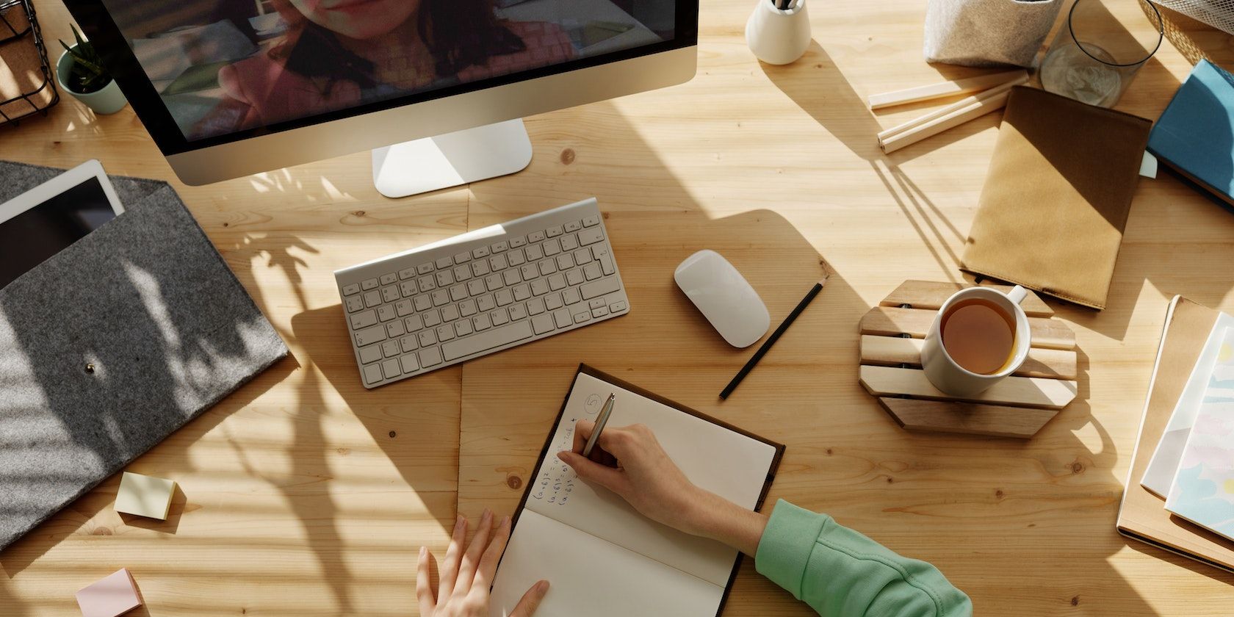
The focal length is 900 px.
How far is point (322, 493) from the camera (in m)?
0.860
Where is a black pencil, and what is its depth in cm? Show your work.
Location: (771, 339)
Edges: (720, 399), (825, 278)
Size in the image = √((825 − 720)² + (399 − 278)²) = 160 px
True size ≈ 15.8 cm
Distance from the camera = focal length × true size ÷ size in the image = 900 × 15.8 ÷ 160 = 88.9 cm
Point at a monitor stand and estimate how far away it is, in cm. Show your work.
Location: (452, 159)
Edges: (373, 175), (531, 142)
Size in the image = √((531 − 373)² + (175 − 142)²) = 161 px
True size ≈ 17.4 cm
Distance from the camera = focal length × true size ÷ size in the image = 900 × 17.4 ÷ 161 = 97.3 cm
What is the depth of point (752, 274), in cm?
92.7
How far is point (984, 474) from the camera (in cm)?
84.6
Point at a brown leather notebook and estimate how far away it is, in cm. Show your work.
Location: (1056, 195)
Edges: (1034, 289), (1081, 103)
Size in the image = √((1081 − 1034)² + (289 − 103)²) = 192 px
True size ≈ 19.7 cm
Distance from the camera = focal length × true size ÷ size in the image = 900 × 19.7 ÷ 192 = 92.3 cm
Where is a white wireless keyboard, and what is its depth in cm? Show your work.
Location: (480, 291)
Edges: (350, 331), (611, 254)
Size in the image = √((611 − 350)² + (331 − 254)²) = 272 px
True size ≈ 27.2 cm
Distance from the camera = focal length × true size ÷ size in the image = 900 × 27.2 ÷ 272 = 90.0 cm
